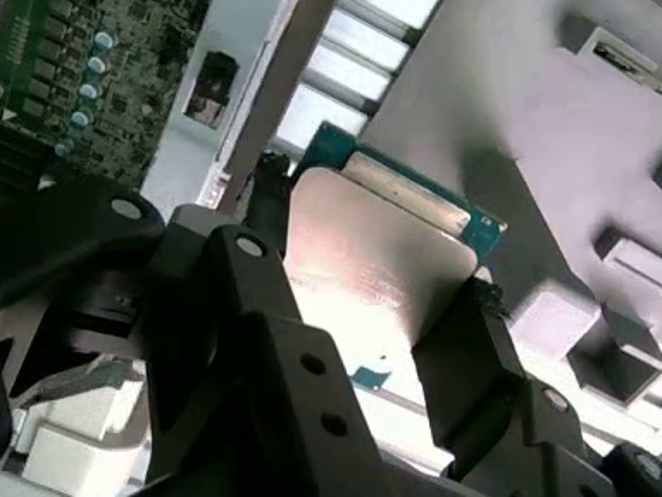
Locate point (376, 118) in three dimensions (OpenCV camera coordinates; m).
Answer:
(0.023, -0.066, 0.356)

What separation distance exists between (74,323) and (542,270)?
18.1cm

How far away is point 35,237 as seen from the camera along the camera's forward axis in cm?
9.0

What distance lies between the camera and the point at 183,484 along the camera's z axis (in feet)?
0.23

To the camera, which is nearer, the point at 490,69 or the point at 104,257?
the point at 104,257

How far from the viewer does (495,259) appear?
28.8cm

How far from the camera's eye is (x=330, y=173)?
13.8 cm

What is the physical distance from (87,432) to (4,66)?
0.628 ft

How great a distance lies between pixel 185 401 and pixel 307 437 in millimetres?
35

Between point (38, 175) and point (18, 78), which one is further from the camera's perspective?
point (38, 175)

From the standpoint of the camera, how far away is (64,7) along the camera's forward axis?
12.41 inches

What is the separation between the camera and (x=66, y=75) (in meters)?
0.33

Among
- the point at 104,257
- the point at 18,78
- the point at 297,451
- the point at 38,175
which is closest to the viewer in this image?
the point at 297,451

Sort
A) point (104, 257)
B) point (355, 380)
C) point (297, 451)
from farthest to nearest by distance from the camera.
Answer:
point (355, 380)
point (104, 257)
point (297, 451)

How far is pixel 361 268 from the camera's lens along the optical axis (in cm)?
14.6

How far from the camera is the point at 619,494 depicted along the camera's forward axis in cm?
10.6

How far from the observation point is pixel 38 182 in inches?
14.12

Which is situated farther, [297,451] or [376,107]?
[376,107]

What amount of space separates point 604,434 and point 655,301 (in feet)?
0.36

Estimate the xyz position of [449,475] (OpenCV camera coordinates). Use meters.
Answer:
(0.022, 0.042, 0.124)

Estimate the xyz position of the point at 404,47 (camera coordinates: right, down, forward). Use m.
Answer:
(0.036, -0.098, 0.344)

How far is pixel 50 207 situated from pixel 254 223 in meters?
0.04
